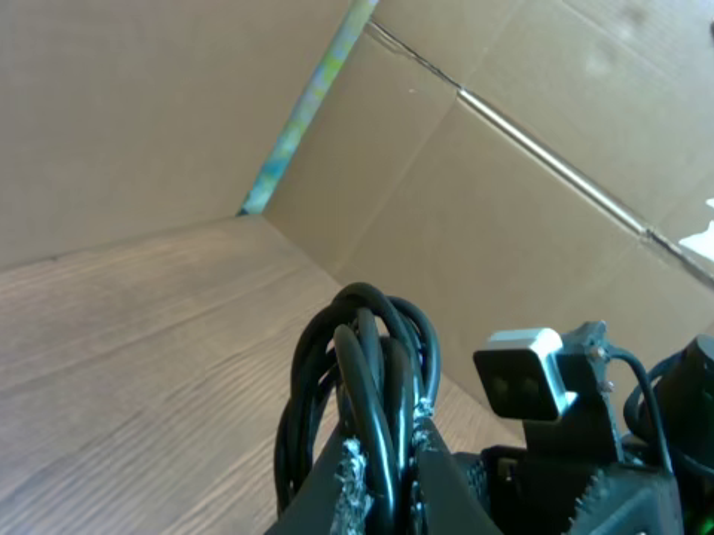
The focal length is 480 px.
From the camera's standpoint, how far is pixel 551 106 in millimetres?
744

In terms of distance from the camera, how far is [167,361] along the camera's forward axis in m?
0.641

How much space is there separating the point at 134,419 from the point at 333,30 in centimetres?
66.4

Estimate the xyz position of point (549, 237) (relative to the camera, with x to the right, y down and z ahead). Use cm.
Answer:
(32.5, -5.1, 79.0)

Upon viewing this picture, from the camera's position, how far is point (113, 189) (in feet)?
2.231

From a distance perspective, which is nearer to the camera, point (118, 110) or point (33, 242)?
point (118, 110)

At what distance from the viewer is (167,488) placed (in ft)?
1.699

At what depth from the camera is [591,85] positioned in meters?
0.711

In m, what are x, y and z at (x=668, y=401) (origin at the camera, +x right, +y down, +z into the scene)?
(0.168, 0.073, 0.246)

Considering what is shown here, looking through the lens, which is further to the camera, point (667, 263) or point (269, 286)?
point (269, 286)

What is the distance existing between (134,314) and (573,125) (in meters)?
0.703

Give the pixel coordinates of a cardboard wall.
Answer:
(512, 211)

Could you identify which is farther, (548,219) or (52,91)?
(548,219)

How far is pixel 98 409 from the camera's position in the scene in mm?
548

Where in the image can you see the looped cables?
(365, 357)

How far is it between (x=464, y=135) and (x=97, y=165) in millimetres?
551

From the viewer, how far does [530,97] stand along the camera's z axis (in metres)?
0.755

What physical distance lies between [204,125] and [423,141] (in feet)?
1.189

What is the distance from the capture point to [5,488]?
0.451 meters
